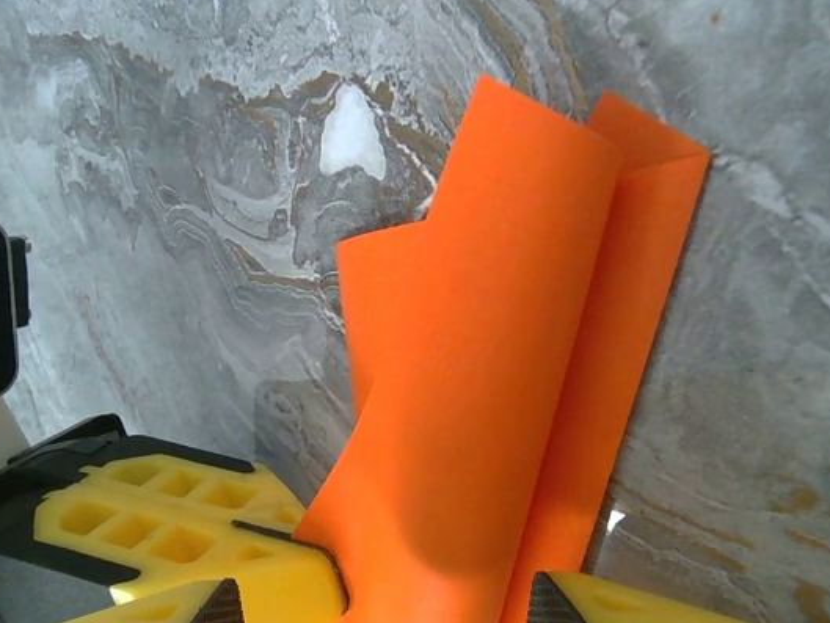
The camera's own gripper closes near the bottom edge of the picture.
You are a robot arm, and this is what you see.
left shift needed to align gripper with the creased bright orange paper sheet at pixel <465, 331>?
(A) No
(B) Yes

A

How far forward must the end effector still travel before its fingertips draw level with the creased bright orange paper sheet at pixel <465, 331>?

1.1 cm

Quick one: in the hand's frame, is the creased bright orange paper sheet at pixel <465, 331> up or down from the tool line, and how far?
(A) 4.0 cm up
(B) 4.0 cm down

A

